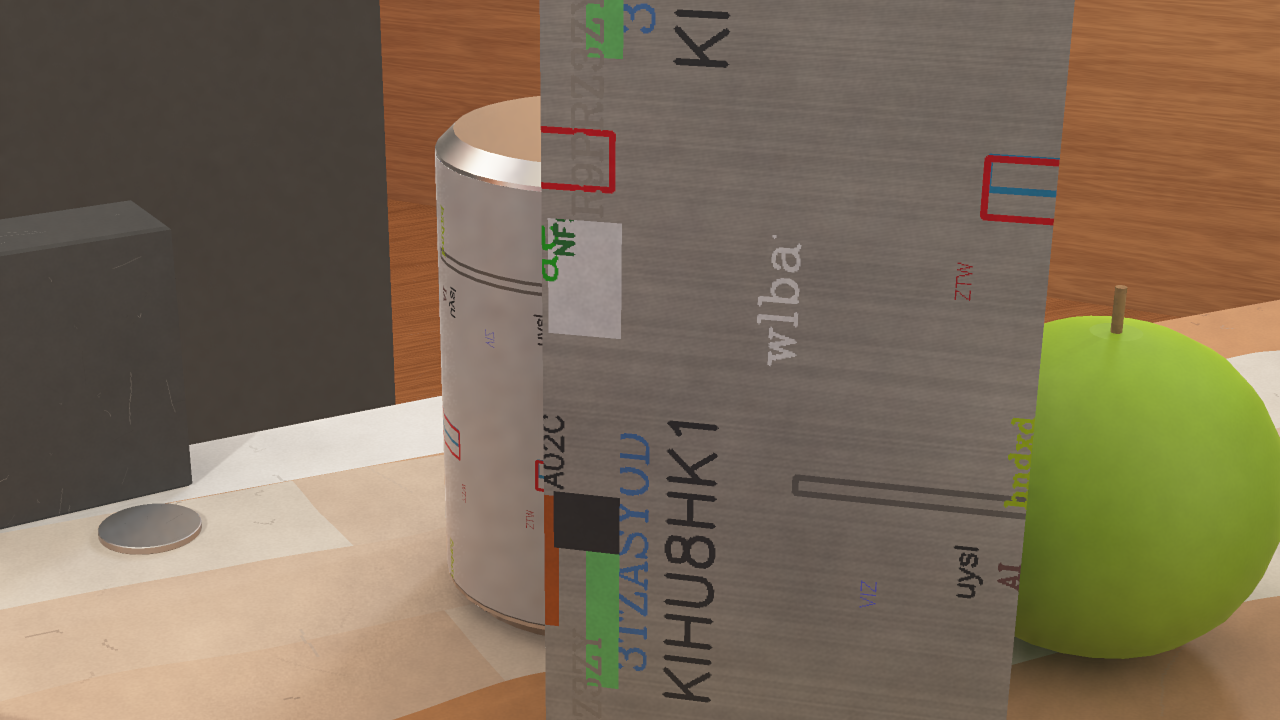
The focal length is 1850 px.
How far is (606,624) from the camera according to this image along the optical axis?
35.5cm

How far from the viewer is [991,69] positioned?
302mm

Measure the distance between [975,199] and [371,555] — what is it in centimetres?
20.2

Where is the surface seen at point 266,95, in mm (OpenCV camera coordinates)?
(-168, -119, 833)

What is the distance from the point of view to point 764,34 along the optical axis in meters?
0.308

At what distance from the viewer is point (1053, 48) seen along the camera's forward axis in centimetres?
29.9

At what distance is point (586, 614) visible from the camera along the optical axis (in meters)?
0.355

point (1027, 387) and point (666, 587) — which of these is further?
point (666, 587)

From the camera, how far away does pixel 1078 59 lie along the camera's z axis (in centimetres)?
291.4

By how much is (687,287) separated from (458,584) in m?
0.130

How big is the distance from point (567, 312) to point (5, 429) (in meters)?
0.191

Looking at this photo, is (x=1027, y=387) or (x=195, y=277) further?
(x=195, y=277)

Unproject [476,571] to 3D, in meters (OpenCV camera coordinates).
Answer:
(-0.037, 0.048, 0.419)

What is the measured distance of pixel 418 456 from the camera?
0.510 meters

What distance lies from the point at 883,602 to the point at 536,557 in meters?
0.094

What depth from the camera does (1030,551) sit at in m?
0.380

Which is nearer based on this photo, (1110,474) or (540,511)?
(1110,474)
